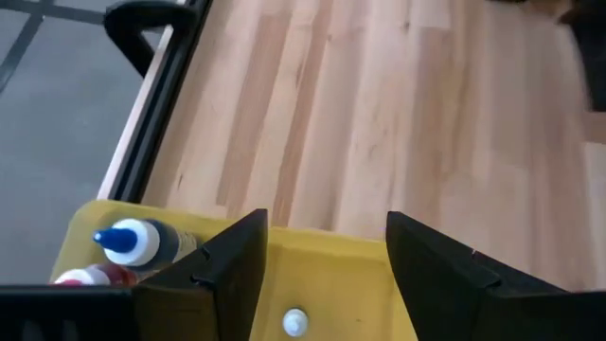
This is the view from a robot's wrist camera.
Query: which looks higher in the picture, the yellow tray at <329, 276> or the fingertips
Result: the fingertips
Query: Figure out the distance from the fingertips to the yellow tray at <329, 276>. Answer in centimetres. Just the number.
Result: 16.8
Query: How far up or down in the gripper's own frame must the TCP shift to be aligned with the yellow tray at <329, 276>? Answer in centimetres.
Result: down 11.7
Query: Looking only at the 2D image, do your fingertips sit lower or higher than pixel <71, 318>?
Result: higher
